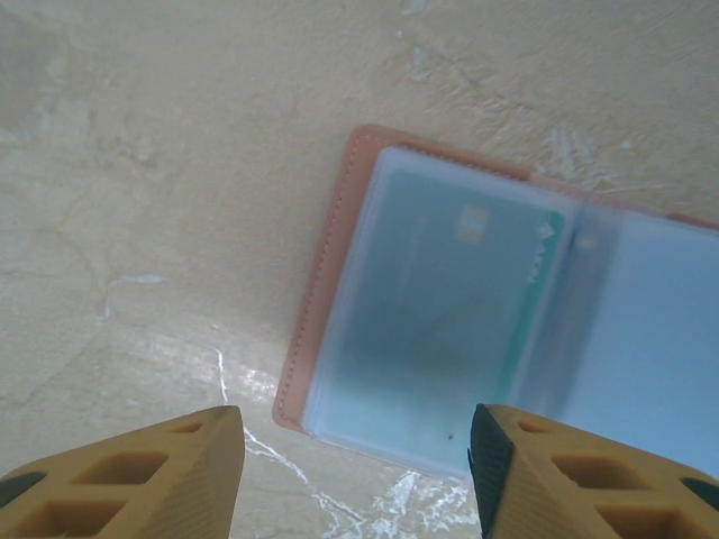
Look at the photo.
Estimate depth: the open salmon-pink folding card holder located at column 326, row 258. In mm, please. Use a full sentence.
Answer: From the viewpoint of this photo, the open salmon-pink folding card holder located at column 326, row 258 is 148 mm away.
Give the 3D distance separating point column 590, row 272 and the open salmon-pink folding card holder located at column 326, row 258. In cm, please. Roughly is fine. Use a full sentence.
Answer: The actual distance between point column 590, row 272 and the open salmon-pink folding card holder located at column 326, row 258 is close to 8 cm.
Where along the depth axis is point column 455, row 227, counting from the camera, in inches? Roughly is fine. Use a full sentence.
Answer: The distance from the camera to point column 455, row 227 is 5 in.
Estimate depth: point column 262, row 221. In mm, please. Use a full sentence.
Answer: Point column 262, row 221 has a depth from the camera of 151 mm.
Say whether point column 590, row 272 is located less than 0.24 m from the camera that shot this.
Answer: Yes.
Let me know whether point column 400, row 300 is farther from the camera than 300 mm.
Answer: No.
